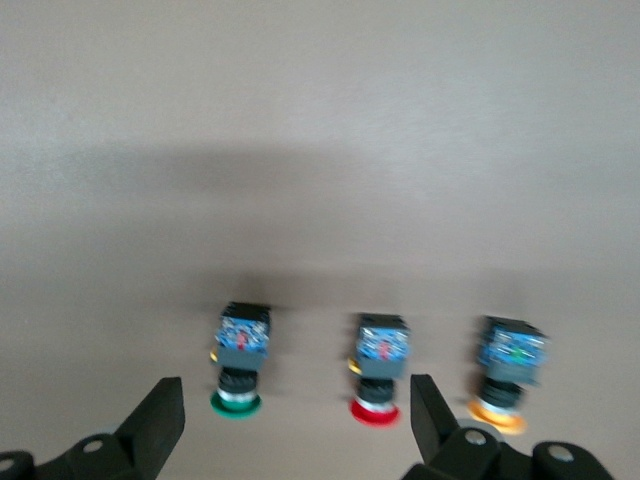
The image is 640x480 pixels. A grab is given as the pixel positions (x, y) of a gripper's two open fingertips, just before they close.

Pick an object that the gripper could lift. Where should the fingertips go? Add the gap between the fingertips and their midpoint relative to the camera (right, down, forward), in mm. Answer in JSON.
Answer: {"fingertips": [[209, 327], [284, 334]], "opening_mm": 57, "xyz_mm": [-57, 67, 291]}

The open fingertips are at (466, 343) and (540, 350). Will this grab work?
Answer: Yes

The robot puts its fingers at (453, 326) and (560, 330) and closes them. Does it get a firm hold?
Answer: Yes

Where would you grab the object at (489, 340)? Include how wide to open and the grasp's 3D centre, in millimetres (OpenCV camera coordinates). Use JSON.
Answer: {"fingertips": [[459, 341], [545, 356]], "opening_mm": 68, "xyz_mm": [137, 82, 292]}

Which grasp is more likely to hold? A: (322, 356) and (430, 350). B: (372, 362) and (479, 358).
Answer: A

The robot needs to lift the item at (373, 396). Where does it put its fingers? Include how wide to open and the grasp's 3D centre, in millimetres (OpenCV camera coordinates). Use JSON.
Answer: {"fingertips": [[336, 361], [412, 364]], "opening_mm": 59, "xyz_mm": [40, 93, 296]}

